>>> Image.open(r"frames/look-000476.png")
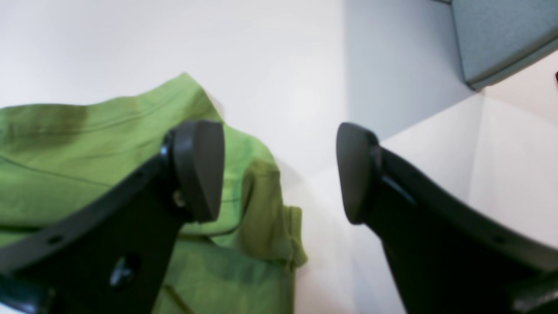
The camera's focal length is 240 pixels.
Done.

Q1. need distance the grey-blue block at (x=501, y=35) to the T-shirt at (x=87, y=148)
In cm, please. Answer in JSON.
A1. {"answer_cm": 34.5}

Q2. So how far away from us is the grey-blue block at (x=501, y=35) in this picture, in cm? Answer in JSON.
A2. {"answer_cm": 21.1}

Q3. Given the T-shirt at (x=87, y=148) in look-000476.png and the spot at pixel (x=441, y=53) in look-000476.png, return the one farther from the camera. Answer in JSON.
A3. {"answer": "spot at pixel (x=441, y=53) in look-000476.png"}

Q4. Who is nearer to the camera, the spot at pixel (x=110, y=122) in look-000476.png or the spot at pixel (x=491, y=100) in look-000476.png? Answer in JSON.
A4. {"answer": "spot at pixel (x=110, y=122) in look-000476.png"}

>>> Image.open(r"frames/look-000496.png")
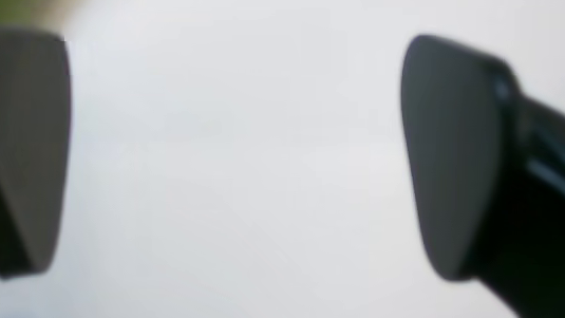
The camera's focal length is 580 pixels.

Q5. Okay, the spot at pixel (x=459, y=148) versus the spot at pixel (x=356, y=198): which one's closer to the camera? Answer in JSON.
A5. {"answer": "spot at pixel (x=459, y=148)"}

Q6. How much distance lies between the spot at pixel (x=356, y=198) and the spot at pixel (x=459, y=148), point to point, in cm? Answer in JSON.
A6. {"answer_cm": 16.6}

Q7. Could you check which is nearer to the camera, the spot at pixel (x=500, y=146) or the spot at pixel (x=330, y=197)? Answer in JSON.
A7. {"answer": "spot at pixel (x=500, y=146)"}

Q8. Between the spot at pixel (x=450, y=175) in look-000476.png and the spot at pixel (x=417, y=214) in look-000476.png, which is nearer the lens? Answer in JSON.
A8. {"answer": "spot at pixel (x=417, y=214) in look-000476.png"}

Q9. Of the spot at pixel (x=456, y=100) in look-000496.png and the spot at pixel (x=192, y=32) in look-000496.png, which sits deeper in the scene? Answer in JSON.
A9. {"answer": "spot at pixel (x=192, y=32) in look-000496.png"}

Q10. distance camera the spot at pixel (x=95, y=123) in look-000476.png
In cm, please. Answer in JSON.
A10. {"answer_cm": 15.9}

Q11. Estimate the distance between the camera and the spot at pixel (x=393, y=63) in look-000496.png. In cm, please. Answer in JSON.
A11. {"answer_cm": 27.0}

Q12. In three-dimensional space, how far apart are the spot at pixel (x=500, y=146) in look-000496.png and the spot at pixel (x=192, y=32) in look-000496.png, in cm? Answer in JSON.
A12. {"answer_cm": 18.8}

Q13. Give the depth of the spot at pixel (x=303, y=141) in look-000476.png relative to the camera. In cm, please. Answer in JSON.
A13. {"answer_cm": 18.8}

